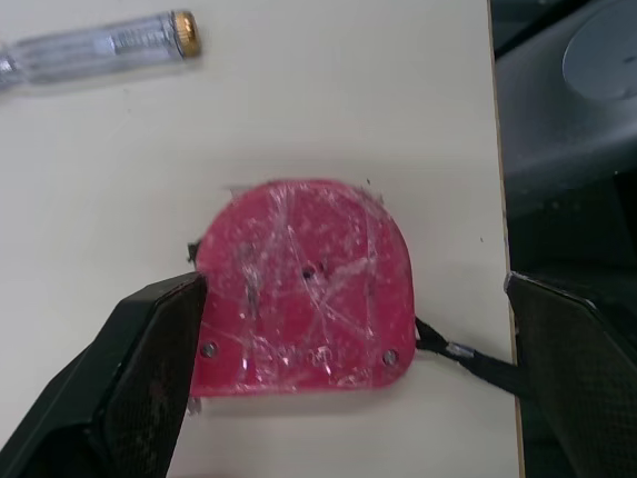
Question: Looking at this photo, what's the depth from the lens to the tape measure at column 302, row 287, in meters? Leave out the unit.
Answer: 0.101

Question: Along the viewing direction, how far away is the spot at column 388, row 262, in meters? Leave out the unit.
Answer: 0.101

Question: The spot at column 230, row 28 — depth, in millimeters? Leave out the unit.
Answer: 146

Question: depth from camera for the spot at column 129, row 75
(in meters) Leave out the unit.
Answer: 0.140

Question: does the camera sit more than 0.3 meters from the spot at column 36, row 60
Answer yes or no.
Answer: No.

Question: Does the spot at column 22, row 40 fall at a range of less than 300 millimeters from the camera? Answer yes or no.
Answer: Yes.

